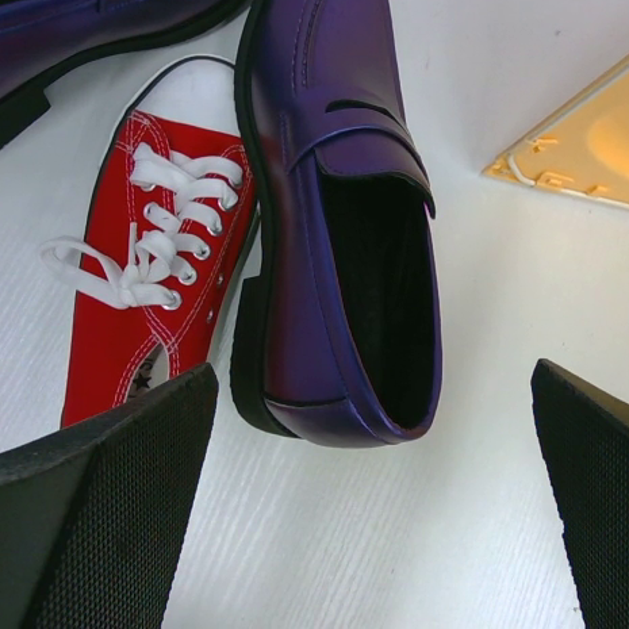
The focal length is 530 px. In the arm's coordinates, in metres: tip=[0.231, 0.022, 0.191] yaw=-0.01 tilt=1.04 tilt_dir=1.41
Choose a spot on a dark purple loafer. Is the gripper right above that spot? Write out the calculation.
Dark purple loafer: pixel (336, 368)
Going straight down, the gripper lands at: (322, 376)
Offset right in the picture: about 0.004 m
Offset up in the picture: about 0.004 m
Picture right, in the arm's axes = (cos(yaw), sin(yaw)) = (cos(-0.01), sin(-0.01)) = (1.000, -0.010)
Picture up, in the arm's axes = (-sin(yaw), cos(yaw)) = (0.010, 1.000)
Move = offset right * picture right + offset up * picture up = 0.004 * (1.000, -0.010) + 0.004 * (0.010, 1.000) = (0.004, 0.004) m
Goal = tip + move = (0.231, 0.022) + (0.004, 0.004) = (0.235, 0.026) m
Distance to move = sqrt(0.004^2 + 0.004^2) = 0.006 m
Lined up (within 0.02 m)? 0.006 < 0.02, so yes
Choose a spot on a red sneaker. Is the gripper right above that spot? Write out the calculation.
Red sneaker: pixel (173, 210)
Going straight down, the gripper lands at: (322, 376)
Offset right in the picture: about -0.071 m
Offset up in the picture: about 0.086 m
Picture right, in the arm's axes = (cos(yaw), sin(yaw)) = (cos(-0.01), sin(-0.01)) = (1.000, -0.010)
Picture up, in the arm's axes = (-sin(yaw), cos(yaw)) = (0.010, 1.000)
Move = offset right * picture right + offset up * picture up = -0.071 * (1.000, -0.010) + 0.086 * (0.010, 1.000) = (-0.070, 0.087) m
Goal = tip + move = (0.231, 0.022) + (-0.070, 0.087) = (0.161, 0.109) m
Distance to move = sqrt((-0.070)^2 + 0.087^2) = 0.112 m
Lined up (within 0.02 m)? 0.112 >= 0.02, so no
